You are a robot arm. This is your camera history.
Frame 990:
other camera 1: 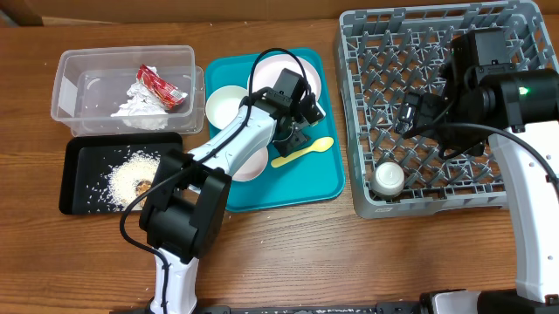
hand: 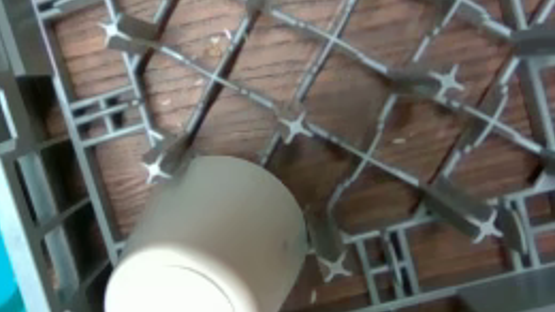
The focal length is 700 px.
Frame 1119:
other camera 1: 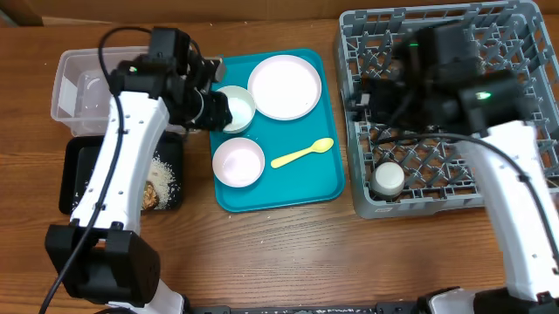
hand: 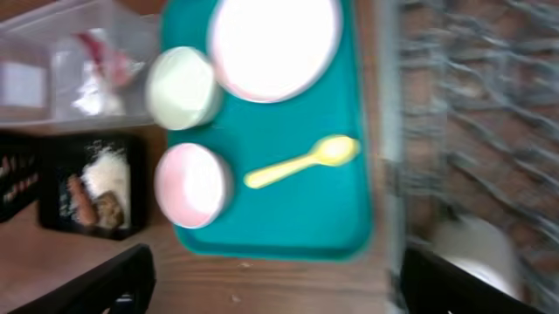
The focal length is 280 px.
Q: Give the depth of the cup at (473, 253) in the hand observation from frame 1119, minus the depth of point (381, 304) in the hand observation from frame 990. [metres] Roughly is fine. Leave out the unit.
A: -0.11
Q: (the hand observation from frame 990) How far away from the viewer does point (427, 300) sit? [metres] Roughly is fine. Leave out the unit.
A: 0.33
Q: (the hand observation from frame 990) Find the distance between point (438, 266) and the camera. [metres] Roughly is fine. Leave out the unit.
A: 0.35
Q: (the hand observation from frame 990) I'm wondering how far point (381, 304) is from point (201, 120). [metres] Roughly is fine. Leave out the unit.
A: 0.12
